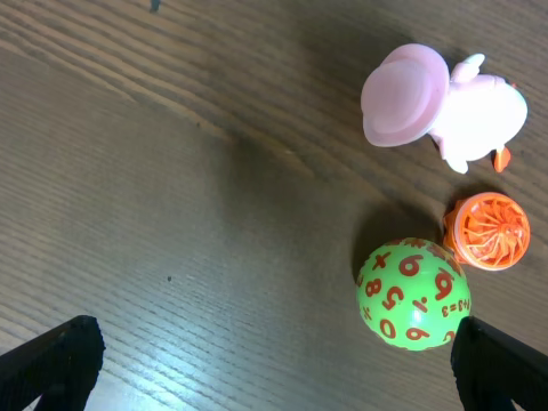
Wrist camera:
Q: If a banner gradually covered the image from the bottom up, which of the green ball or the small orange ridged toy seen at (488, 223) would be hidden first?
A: the green ball
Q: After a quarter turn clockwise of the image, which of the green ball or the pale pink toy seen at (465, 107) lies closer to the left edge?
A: the green ball
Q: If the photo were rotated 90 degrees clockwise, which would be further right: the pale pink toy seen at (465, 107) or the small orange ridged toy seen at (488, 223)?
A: the pale pink toy
